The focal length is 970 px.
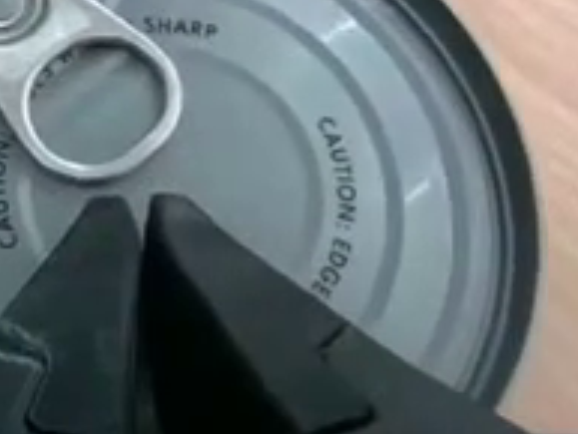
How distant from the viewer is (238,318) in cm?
7.9

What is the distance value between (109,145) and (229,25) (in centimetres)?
2.3

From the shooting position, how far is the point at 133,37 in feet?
0.39

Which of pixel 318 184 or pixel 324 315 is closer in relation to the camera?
pixel 324 315

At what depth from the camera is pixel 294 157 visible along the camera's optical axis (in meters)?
0.12

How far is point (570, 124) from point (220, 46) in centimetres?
6.8

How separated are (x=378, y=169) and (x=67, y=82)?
0.129 feet

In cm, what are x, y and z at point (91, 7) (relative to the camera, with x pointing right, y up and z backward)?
(-2.4, 2.6, -11.8)

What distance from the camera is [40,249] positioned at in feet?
0.36

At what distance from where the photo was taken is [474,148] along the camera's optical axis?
0.13 m

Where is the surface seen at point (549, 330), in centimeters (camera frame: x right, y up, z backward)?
(3.6, -1.5, -15.4)

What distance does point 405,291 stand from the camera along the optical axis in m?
0.12

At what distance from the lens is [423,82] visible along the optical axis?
13.0 cm

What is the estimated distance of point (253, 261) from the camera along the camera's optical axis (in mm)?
91

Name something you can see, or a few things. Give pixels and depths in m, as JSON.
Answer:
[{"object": "silver lid", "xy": [244, 100], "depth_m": 0.122}]

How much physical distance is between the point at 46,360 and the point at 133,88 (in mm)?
55
